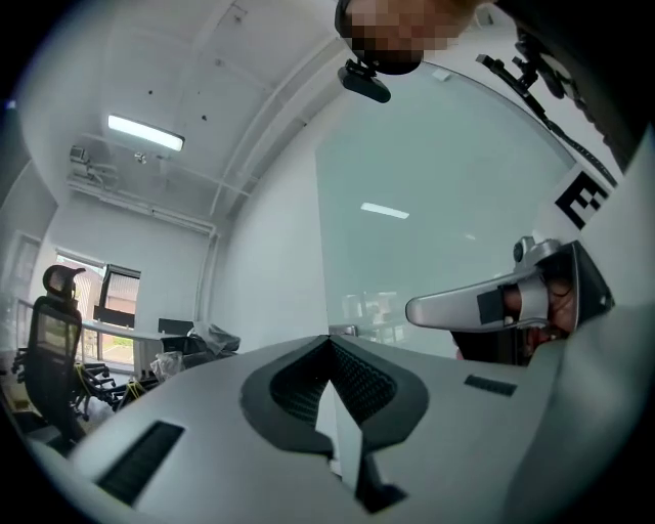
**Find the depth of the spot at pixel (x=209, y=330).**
1029 mm

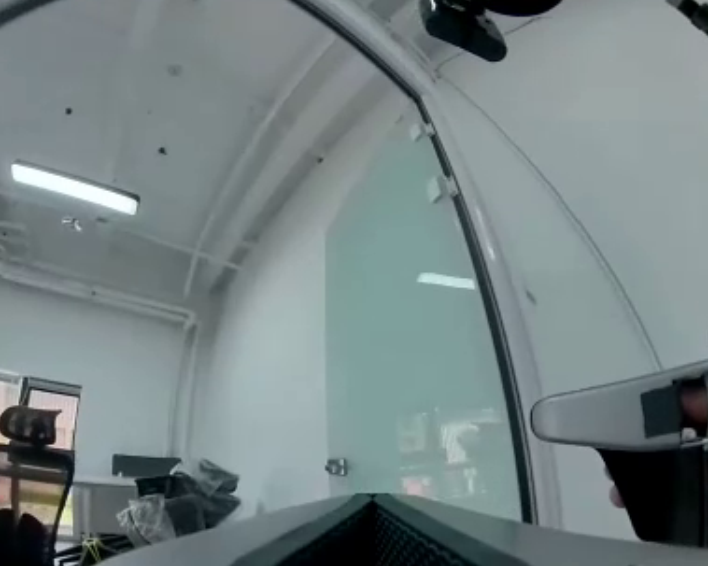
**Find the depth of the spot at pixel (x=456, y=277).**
695 mm

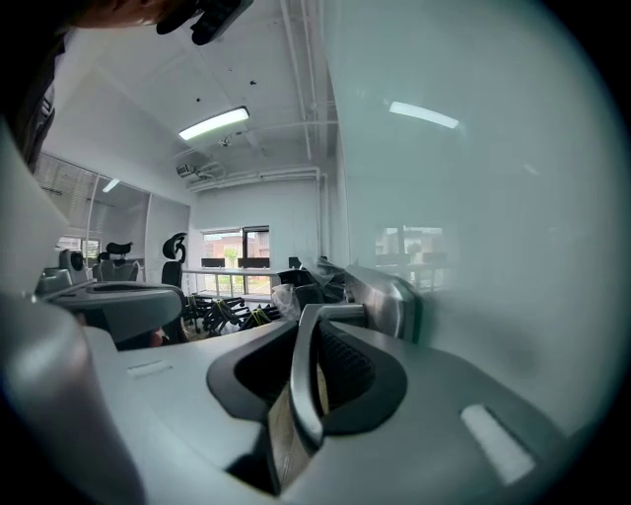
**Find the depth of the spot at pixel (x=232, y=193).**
3415 mm

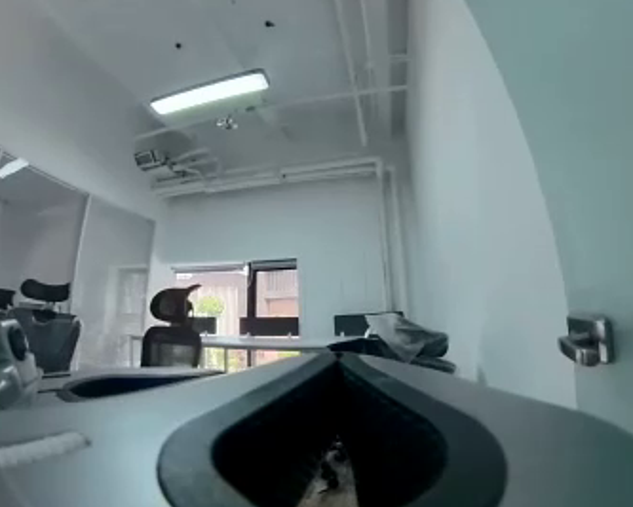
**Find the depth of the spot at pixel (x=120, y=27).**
2152 mm

